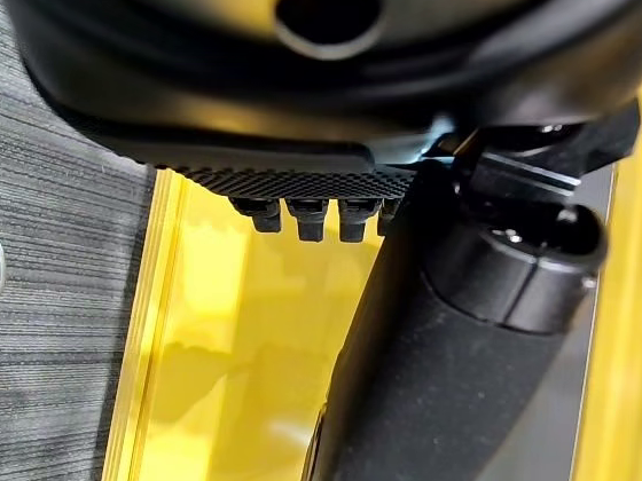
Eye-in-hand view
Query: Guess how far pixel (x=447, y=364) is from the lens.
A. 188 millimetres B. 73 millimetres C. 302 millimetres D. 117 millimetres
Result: B
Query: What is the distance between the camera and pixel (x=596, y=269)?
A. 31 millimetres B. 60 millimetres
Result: B
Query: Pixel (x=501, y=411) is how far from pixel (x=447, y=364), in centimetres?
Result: 1.7 centimetres.
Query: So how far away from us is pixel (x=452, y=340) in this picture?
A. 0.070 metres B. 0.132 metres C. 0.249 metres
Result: A
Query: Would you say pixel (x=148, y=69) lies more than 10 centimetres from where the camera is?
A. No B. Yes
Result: A
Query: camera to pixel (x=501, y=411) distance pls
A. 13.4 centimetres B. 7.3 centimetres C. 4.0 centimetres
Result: B
